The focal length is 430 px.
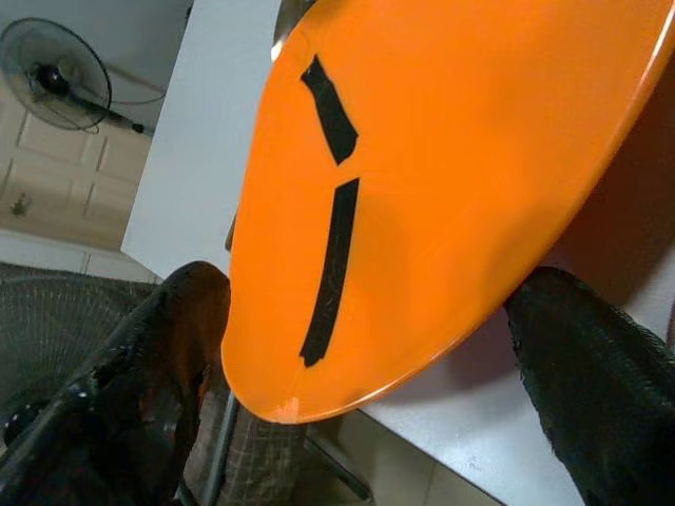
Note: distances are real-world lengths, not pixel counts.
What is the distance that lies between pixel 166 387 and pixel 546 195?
0.076m

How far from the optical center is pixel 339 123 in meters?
0.196

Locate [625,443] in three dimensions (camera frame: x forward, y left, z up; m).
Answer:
(0.062, -0.042, -0.028)

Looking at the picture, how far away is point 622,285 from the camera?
4.02 inches

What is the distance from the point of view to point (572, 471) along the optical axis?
74 mm

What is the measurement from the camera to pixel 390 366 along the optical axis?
10.8 cm

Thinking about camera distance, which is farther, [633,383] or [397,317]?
[397,317]

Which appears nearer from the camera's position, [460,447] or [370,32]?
[460,447]

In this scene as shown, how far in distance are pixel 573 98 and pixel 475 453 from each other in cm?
9.4

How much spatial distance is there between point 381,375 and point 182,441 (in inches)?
2.10

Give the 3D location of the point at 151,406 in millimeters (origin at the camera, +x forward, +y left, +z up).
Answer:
(64, 28, -23)

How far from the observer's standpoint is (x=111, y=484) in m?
0.061

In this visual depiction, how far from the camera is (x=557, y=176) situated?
3.18 inches

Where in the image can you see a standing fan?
(62, 74)

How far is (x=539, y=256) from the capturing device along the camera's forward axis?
0.266ft

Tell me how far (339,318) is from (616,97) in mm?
104

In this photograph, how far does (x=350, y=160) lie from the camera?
181mm

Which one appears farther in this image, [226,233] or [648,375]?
[226,233]
